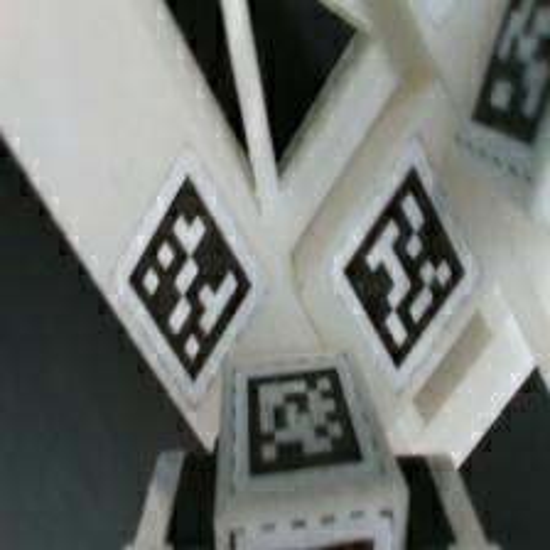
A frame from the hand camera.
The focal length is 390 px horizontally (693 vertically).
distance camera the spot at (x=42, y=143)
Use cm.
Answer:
About 8.0 centimetres.
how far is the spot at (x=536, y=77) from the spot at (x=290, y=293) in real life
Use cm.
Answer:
Looks like 5.1 centimetres.
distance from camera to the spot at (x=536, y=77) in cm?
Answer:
It's roughly 6.1 centimetres from the lens.
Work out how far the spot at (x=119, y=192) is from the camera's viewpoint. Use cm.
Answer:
The camera is 8.3 centimetres from the spot at (x=119, y=192).
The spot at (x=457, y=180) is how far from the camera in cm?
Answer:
Looks like 8.4 centimetres.
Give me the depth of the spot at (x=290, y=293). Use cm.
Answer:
I'd say 8.9 centimetres.
